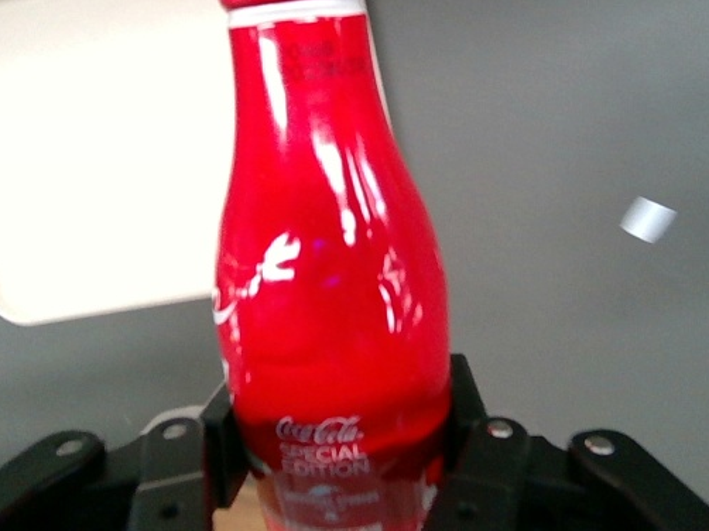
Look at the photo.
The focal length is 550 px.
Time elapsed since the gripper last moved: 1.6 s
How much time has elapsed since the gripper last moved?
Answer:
1.6 seconds
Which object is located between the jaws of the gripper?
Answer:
The bottle is located between the jaws of the gripper.
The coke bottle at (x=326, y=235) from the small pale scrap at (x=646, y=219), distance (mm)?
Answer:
368 millimetres
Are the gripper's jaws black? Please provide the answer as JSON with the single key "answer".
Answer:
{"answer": "yes"}
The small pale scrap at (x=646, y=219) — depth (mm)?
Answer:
408 millimetres
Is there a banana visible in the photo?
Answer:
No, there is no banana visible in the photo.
